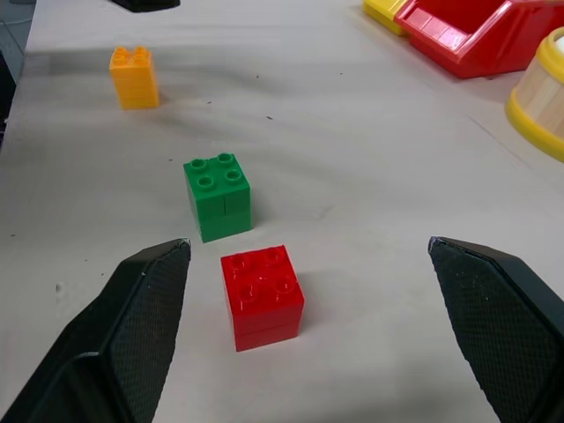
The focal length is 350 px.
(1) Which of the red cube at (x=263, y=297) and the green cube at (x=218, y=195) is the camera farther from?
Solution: The green cube is more distant.
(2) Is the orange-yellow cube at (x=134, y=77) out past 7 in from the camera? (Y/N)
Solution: Y
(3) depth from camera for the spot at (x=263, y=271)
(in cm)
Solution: Looks like 15.2 cm.
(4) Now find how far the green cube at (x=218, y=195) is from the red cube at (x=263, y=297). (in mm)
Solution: Best guess: 63 mm.
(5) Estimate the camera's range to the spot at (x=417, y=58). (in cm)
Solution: About 40.5 cm.
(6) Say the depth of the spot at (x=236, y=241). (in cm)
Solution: Estimated at 20.7 cm.
